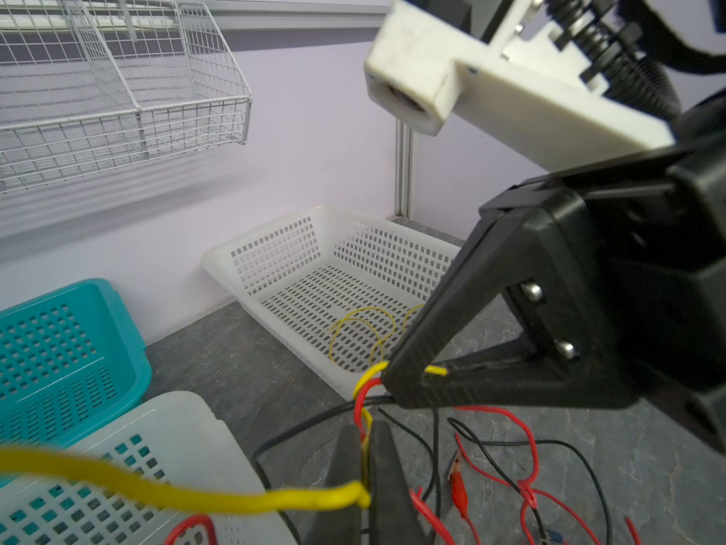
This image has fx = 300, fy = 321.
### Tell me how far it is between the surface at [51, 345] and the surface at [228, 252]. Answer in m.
0.247

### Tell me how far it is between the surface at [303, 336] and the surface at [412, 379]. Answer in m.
0.360

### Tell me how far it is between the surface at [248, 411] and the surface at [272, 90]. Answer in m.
0.458

